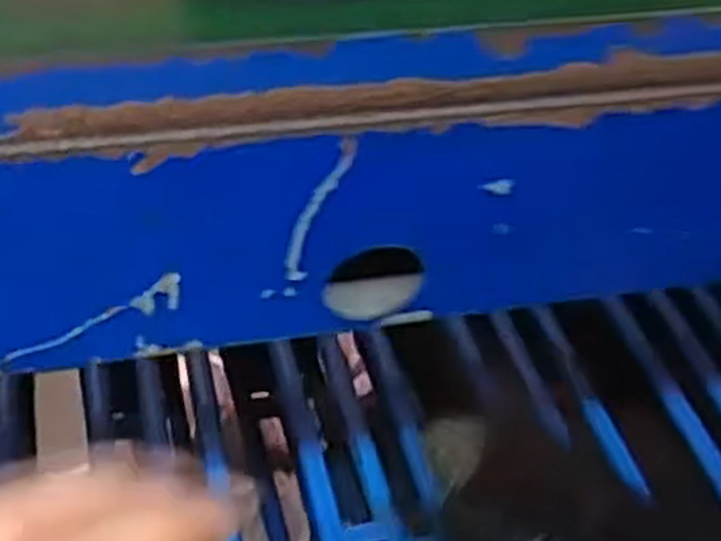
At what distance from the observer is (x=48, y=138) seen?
20.7 cm

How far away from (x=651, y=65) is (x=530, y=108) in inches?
1.69

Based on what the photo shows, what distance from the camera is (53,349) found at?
0.25 m

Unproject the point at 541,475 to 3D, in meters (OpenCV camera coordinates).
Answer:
(0.107, 0.122, 0.620)

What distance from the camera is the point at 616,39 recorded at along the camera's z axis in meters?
0.26

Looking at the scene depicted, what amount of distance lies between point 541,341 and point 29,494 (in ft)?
2.10

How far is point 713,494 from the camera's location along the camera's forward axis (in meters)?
0.74

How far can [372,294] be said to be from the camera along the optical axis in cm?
29.2

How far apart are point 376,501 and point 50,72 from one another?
19.92 inches

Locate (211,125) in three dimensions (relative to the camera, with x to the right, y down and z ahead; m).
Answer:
(-0.034, -0.034, 0.218)

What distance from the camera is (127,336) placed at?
0.26 m

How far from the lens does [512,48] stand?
0.836ft

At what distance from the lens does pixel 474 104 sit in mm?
235

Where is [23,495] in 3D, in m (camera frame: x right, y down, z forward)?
(-0.075, 0.049, 0.213)

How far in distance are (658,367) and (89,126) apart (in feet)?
2.21

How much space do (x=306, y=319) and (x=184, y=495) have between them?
59 mm

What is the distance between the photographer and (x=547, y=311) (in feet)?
2.73
